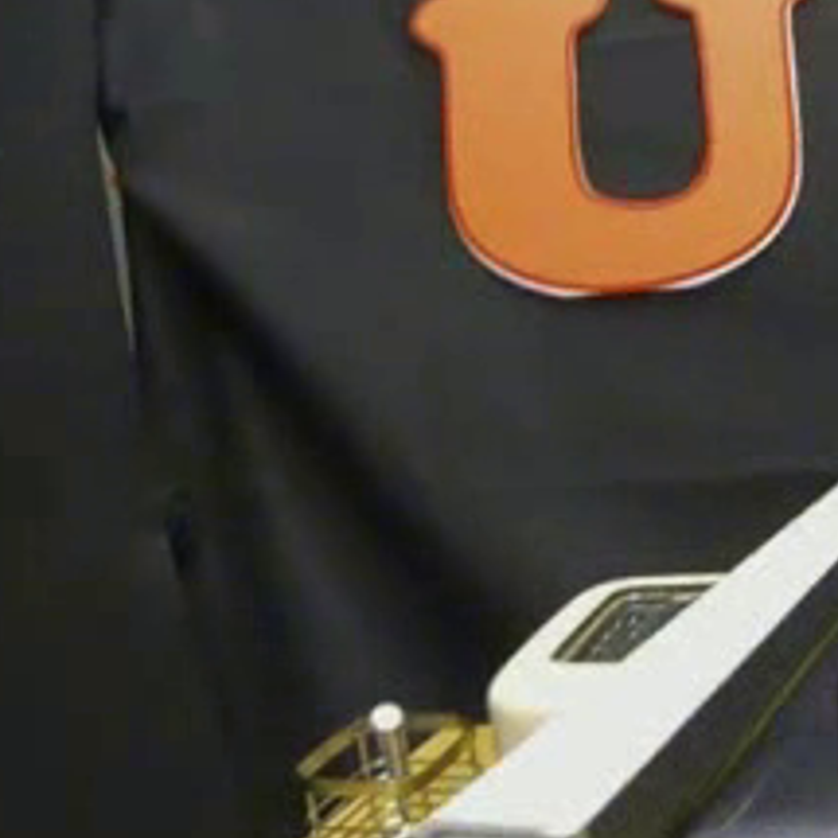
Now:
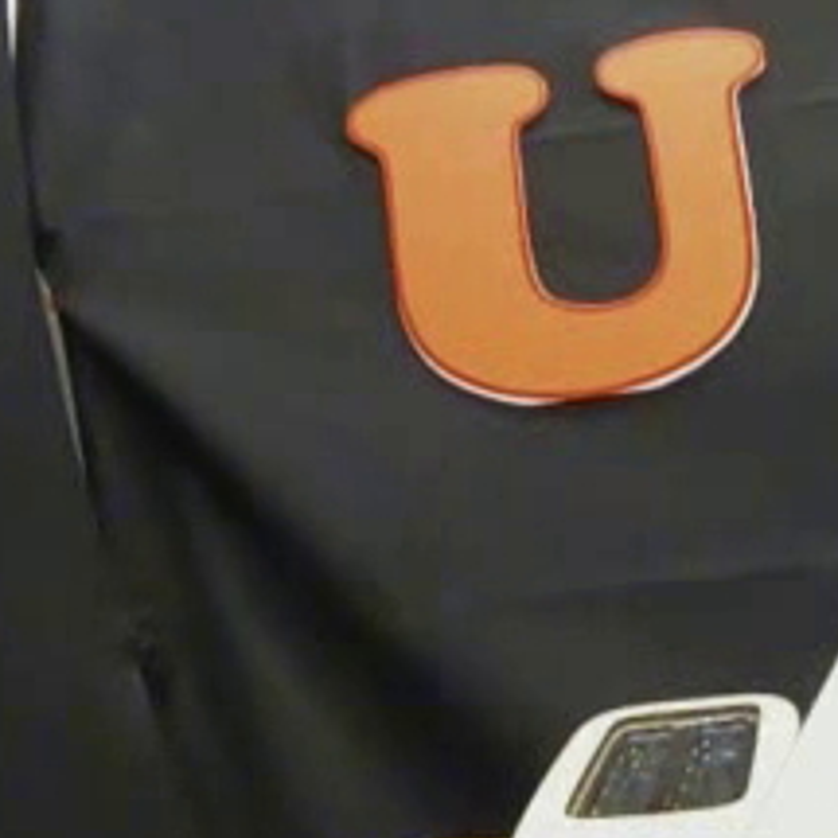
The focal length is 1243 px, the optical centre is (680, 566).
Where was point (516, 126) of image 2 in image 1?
[573, 30]
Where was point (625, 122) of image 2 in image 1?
[679, 30]
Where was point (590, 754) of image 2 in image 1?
[585, 615]
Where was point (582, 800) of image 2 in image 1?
[569, 652]
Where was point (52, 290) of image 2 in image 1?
[114, 164]
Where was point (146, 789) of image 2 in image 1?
[163, 658]
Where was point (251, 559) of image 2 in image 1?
[286, 437]
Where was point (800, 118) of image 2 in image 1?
out of view
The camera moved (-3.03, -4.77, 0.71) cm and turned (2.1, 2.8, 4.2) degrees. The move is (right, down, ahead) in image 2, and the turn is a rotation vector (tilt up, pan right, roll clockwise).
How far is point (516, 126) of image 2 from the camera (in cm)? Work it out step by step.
In image 1: (573, 30)
Lens distortion: too large to triangulate
Depth by eye ≈ 82.5 cm
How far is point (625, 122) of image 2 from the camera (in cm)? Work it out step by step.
In image 1: (679, 30)
Lens distortion: too large to triangulate
Depth by eye ≈ 82.2 cm
